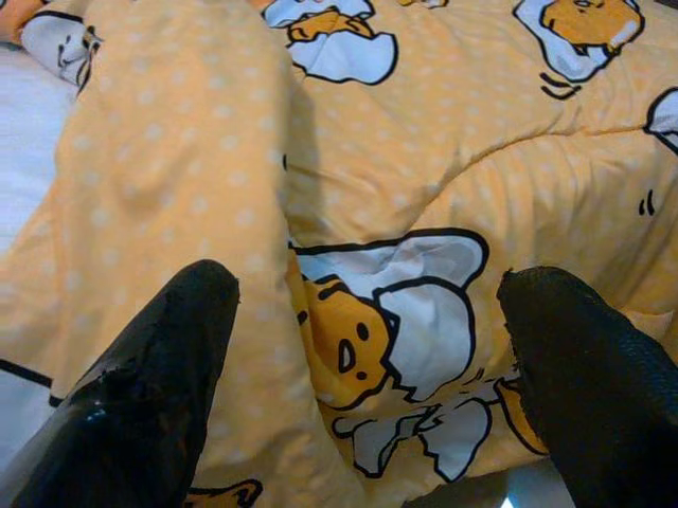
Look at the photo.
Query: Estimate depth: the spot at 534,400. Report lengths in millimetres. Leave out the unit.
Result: 87
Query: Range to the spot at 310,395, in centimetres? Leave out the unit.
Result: 25.5
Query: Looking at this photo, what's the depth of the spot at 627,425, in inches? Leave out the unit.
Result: 2.5
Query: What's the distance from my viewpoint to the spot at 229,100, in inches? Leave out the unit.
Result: 10.6
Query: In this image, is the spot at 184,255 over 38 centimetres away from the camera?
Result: no
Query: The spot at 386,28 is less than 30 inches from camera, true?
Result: yes
